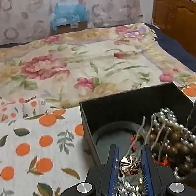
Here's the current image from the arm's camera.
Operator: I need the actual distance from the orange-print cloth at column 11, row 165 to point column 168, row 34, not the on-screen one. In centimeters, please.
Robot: 208.3 cm
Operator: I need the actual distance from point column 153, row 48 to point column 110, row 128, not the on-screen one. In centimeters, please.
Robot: 99.3 cm
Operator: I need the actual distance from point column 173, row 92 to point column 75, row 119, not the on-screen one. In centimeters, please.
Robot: 14.3 cm
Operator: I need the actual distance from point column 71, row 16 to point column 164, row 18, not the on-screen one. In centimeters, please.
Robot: 100.6 cm
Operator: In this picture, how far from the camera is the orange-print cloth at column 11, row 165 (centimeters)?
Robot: 22.2 cm
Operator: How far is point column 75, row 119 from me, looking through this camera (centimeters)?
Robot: 27.8 cm
